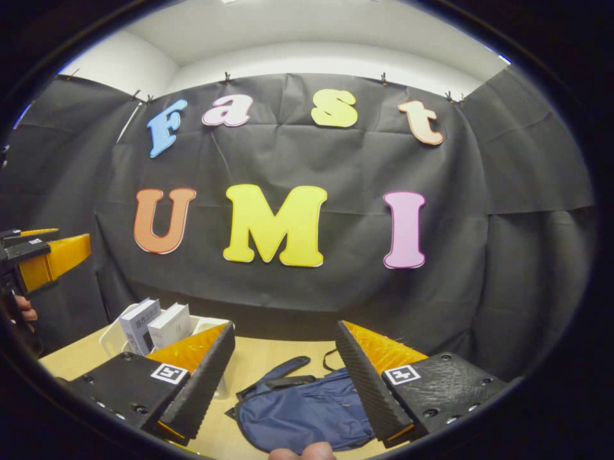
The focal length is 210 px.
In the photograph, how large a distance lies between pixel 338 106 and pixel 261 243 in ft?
2.37

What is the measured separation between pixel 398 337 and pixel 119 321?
94.1 centimetres

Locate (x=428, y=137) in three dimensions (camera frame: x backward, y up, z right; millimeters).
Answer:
(-748, 479, 553)

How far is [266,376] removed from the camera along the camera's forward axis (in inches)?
19.12

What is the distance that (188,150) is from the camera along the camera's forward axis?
0.74 meters

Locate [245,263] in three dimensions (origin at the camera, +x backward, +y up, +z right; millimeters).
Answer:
(-712, -131, -216)

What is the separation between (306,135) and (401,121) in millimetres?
445

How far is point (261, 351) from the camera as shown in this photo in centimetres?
63.9

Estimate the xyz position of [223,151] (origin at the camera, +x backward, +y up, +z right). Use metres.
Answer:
(-0.739, 0.364, -0.317)

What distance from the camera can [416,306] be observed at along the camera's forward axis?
0.70m

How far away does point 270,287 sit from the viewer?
2.298 ft

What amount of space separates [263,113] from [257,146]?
0.20 m

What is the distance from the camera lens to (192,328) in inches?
18.41

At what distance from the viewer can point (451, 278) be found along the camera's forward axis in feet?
2.26

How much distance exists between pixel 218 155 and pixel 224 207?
0.25 meters

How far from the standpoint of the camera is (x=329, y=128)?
75.3 cm

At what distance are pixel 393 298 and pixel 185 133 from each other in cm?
116.9

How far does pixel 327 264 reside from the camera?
705mm
